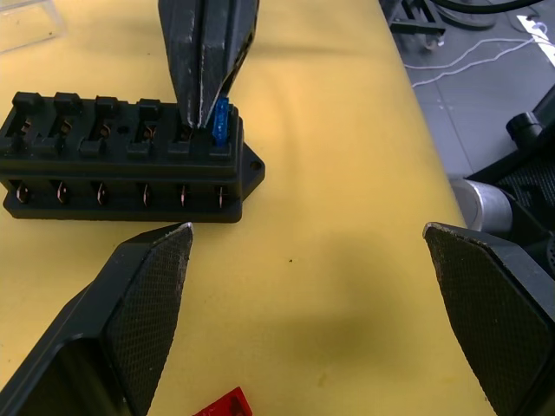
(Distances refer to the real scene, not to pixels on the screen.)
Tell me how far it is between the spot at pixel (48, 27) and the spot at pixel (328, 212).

20.8cm.

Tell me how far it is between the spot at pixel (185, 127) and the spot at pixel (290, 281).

7.1cm.

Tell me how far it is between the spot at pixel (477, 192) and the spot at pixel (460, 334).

37.3cm.

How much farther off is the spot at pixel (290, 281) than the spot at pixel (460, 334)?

4.8cm.

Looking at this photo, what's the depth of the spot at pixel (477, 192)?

39.8cm.

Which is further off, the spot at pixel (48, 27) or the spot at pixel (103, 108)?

The spot at pixel (48, 27).

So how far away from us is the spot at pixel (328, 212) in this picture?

14.9cm.

